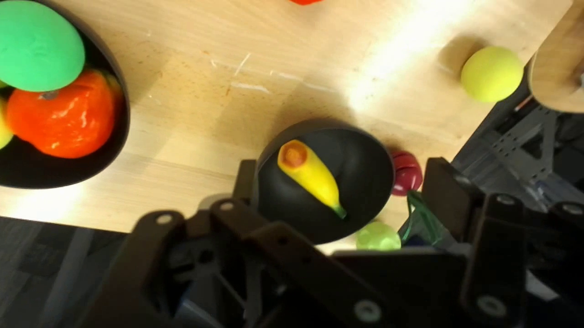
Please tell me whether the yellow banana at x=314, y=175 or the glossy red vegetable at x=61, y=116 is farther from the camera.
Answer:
The yellow banana is more distant.
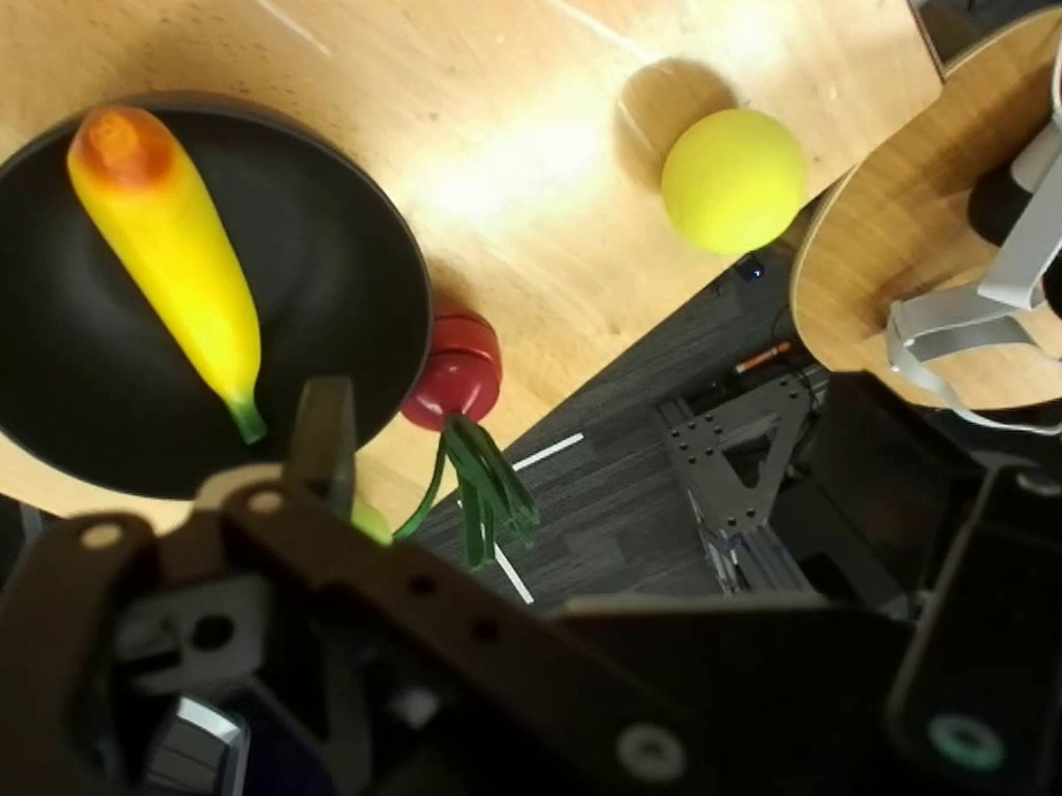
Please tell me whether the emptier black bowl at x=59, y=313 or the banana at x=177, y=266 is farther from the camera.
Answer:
The emptier black bowl is more distant.
